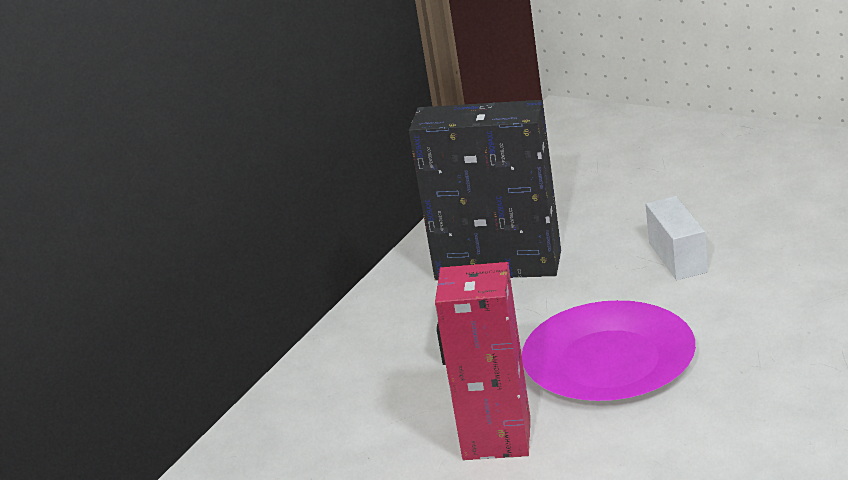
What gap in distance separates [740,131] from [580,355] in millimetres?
576

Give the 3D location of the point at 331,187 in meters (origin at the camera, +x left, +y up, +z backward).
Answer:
(0.139, 0.079, -2.344)

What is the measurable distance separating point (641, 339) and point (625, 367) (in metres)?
0.057

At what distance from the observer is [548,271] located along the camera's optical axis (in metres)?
1.952

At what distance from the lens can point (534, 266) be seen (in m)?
1.952

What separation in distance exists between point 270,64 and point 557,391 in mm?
711

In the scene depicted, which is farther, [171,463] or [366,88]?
[366,88]

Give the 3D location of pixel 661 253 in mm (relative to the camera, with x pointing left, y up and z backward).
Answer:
(-296, -17, -1941)

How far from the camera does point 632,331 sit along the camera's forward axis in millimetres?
1818

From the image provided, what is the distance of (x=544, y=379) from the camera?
1.744m

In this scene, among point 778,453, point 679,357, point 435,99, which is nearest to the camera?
point 778,453

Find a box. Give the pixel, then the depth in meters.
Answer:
(483, 360), 1.595 meters

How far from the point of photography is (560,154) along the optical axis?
7.330 ft

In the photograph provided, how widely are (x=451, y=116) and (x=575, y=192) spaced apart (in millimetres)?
306

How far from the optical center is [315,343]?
190.5 cm

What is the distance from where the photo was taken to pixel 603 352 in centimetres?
179.1

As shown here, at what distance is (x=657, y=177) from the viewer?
2133 millimetres

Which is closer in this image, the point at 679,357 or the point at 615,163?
the point at 679,357
